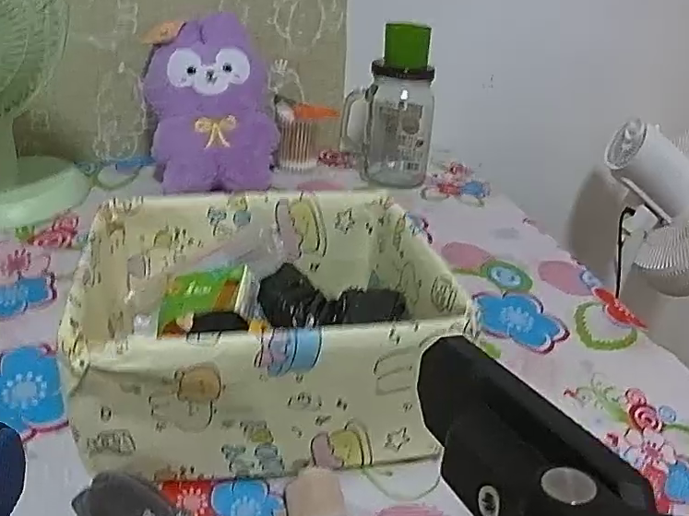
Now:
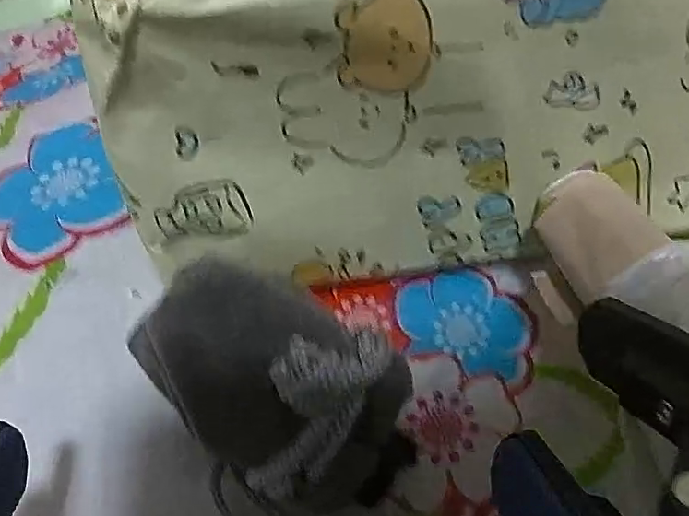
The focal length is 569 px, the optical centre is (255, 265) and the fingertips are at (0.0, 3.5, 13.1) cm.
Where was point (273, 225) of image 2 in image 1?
[145, 452]
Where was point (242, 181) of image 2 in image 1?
[131, 431]
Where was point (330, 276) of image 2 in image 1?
[176, 478]
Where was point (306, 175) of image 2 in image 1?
[162, 432]
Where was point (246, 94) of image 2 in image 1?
[135, 398]
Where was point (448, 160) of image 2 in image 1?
[236, 430]
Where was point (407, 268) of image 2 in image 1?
[218, 476]
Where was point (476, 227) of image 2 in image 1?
[256, 460]
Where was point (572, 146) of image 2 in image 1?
[308, 425]
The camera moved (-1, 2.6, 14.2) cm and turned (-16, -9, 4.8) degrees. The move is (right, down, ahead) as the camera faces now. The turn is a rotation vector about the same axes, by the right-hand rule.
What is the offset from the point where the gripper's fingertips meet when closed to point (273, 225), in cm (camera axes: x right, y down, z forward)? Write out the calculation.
In image 1: (145, 452)
Lens distortion: too large to triangulate
Depth by eye ~ 14.0 cm
Right of the camera = (x - centre x) * depth / focal length = (273 - 255) * 14.0 / 569 = 0.4 cm
Down from the camera = (y - centre y) * depth / focal length = (225 - 265) * 14.0 / 569 = -1.0 cm
Offset = (right, down, depth) - fingertips = (0.4, -1.0, 14.0) - (0.0, 3.5, 13.1) = (0.4, -4.5, 0.9) cm
If I closed now, would that point be between the fingertips? no
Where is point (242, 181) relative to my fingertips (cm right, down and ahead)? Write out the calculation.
In image 1: (131, 431)
Lens distortion: too large to triangulate
Depth by eye ~ 12.9 cm
Right of the camera = (x - centre x) * depth / focal length = (242 - 255) * 12.9 / 569 = -0.3 cm
Down from the camera = (y - centre y) * depth / focal length = (181 - 265) * 12.9 / 569 = -1.9 cm
Offset = (right, down, depth) - fingertips = (-0.3, -1.9, 12.9) - (0.0, 3.5, 13.1) = (-0.3, -5.4, -0.2) cm
If I closed now, would that point be between the fingertips? no
